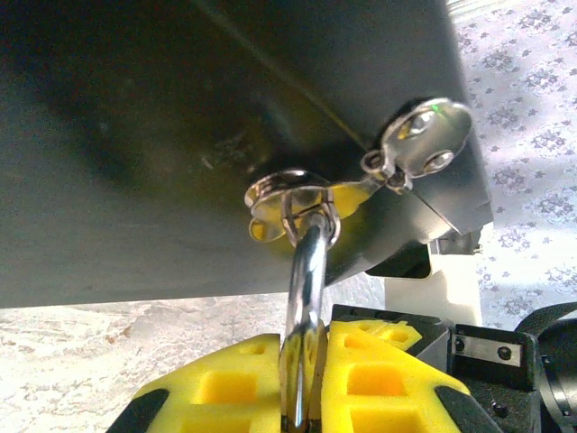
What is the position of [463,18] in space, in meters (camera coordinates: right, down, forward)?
(0.351, -0.407, 0.717)

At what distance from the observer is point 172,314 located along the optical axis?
17.8 centimetres

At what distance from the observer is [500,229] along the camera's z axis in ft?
2.081

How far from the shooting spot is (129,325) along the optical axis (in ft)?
0.518

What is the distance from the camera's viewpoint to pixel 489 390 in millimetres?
151

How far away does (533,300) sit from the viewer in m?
0.594

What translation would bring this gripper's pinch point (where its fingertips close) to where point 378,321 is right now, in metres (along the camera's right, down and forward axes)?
(0.041, 0.016, 0.081)

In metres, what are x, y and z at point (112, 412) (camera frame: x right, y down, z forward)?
(-0.076, 0.083, 0.148)

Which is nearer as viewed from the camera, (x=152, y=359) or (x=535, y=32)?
(x=152, y=359)

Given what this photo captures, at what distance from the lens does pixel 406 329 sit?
155 mm

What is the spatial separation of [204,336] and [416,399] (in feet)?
0.511

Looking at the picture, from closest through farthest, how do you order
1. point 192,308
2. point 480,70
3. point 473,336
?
point 473,336
point 192,308
point 480,70

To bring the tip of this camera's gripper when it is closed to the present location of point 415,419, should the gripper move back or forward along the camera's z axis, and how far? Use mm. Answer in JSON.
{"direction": "back", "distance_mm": 35}

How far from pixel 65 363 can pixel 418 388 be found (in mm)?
133

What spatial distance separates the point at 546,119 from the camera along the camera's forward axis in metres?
0.620

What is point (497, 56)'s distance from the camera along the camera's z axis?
675 mm

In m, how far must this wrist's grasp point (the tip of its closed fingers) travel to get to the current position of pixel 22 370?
0.102

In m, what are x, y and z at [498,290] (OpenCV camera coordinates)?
(0.365, 0.131, 0.623)

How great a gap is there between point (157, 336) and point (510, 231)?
0.645 meters

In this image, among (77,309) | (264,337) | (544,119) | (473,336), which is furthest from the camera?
(544,119)

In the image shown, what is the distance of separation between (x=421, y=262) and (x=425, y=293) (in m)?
0.019

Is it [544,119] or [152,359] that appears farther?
[544,119]

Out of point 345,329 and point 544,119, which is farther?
point 544,119

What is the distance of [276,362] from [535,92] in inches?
29.89

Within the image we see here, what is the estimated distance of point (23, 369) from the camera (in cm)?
12.2

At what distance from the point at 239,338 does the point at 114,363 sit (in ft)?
0.272

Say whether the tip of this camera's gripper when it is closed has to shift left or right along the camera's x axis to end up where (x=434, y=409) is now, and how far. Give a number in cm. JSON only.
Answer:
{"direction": "right", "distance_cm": 2.2}
